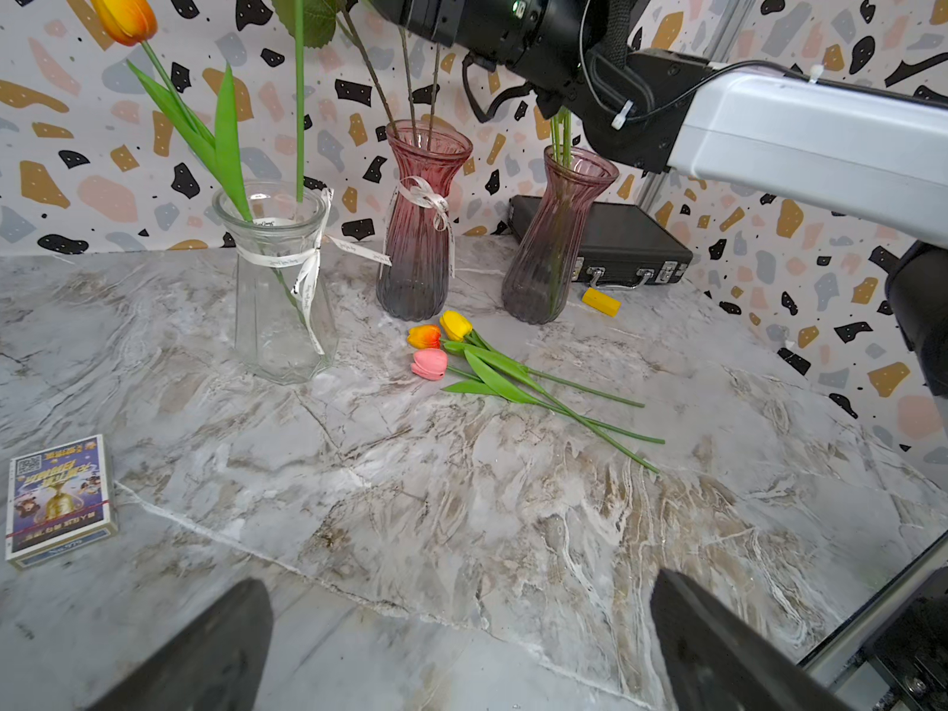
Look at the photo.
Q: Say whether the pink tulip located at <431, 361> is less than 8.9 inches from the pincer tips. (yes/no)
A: no
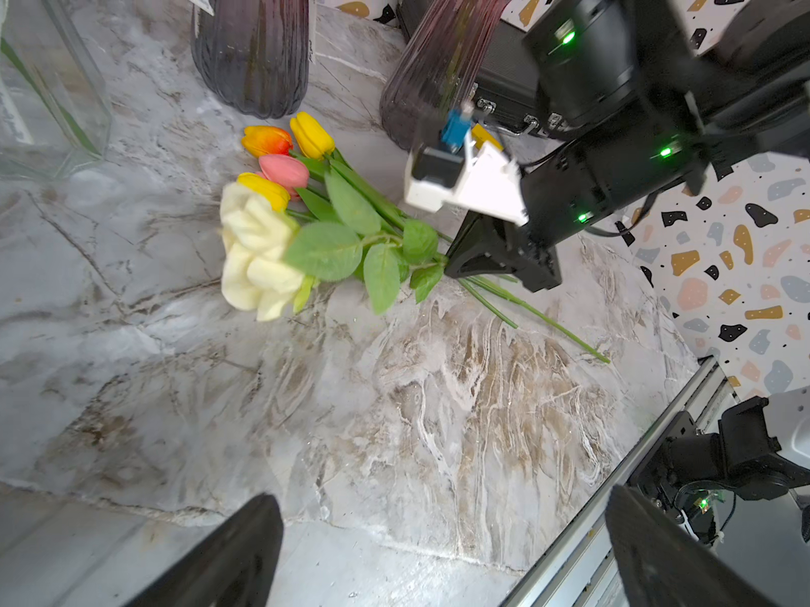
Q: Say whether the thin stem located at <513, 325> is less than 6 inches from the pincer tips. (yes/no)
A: no
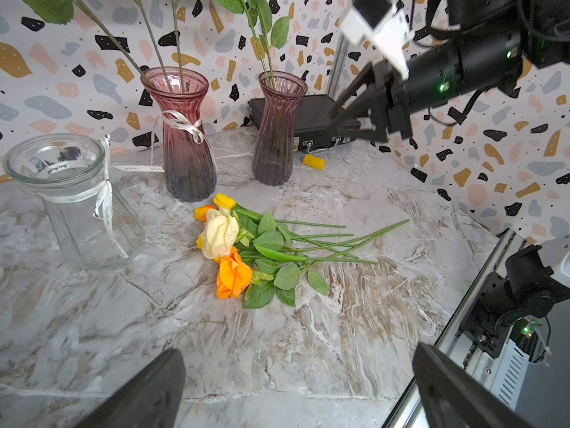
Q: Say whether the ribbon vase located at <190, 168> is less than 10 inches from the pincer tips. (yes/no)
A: no
